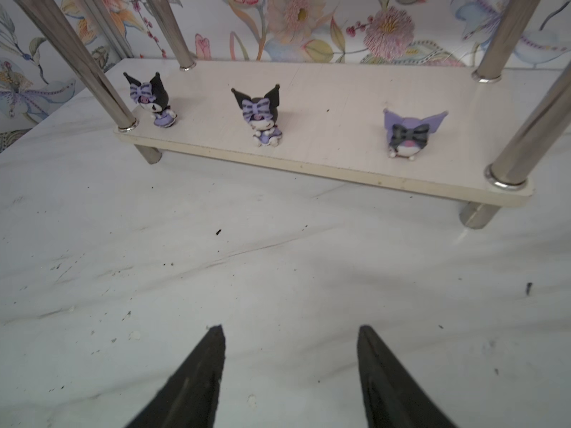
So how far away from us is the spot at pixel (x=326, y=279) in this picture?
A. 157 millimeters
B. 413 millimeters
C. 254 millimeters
C. 254 millimeters
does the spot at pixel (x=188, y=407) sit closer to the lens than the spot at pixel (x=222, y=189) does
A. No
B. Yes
B. Yes
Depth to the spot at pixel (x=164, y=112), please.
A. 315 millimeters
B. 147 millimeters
A. 315 millimeters
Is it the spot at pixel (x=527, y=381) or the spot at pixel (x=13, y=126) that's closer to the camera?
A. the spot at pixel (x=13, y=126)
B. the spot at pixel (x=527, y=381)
B. the spot at pixel (x=527, y=381)
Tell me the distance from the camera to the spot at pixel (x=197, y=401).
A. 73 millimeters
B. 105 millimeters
A. 73 millimeters
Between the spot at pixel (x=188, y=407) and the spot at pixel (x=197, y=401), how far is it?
7 millimeters.
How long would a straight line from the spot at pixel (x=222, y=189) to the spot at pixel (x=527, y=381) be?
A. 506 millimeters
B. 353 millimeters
B. 353 millimeters
